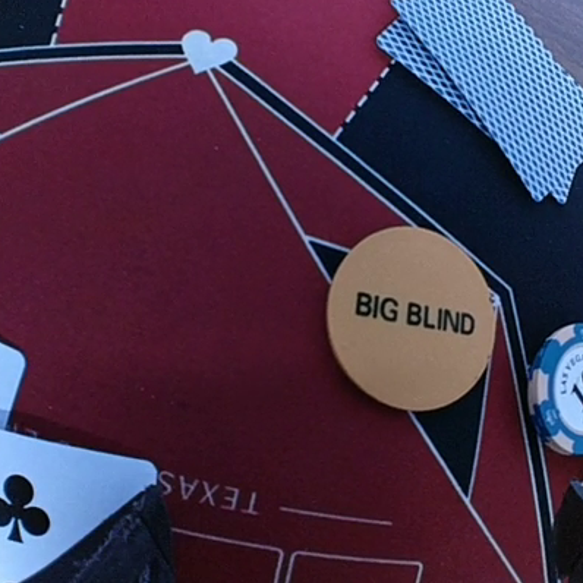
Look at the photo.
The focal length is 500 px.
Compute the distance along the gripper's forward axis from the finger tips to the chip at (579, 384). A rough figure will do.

2 in

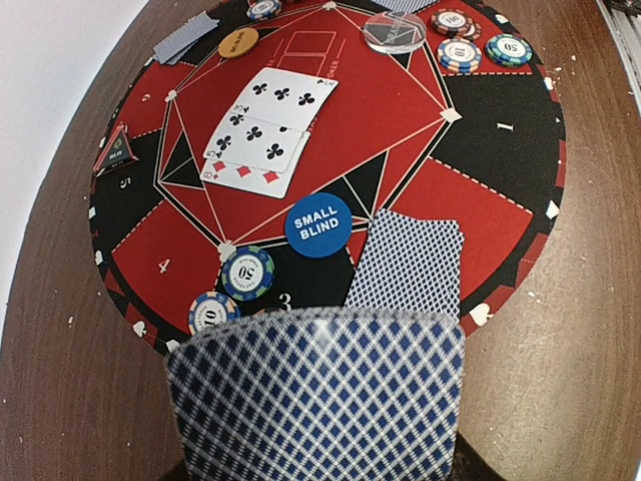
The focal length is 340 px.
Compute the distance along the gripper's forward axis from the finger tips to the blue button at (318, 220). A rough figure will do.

6 in

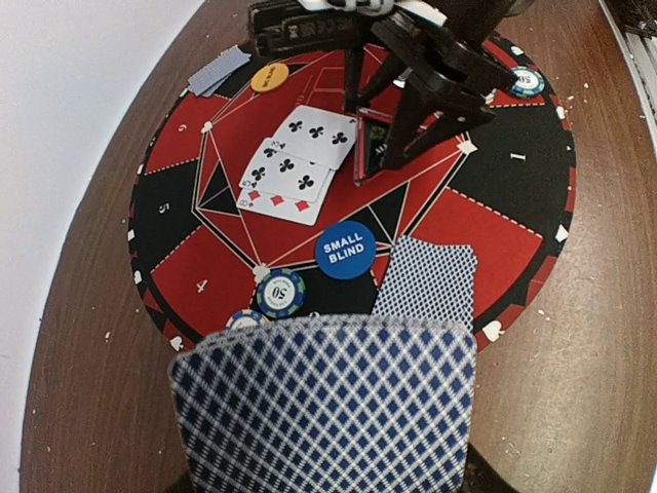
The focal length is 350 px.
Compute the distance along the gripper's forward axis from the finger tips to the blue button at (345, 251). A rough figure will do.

7 in

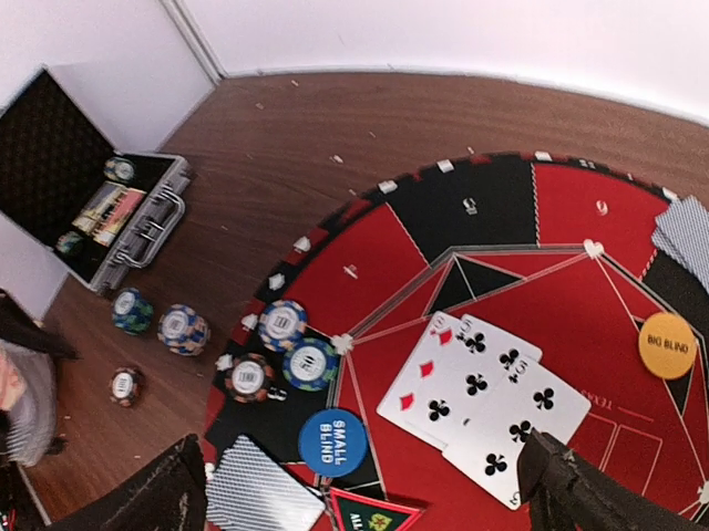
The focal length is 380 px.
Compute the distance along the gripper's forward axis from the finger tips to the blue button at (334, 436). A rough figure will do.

4 in

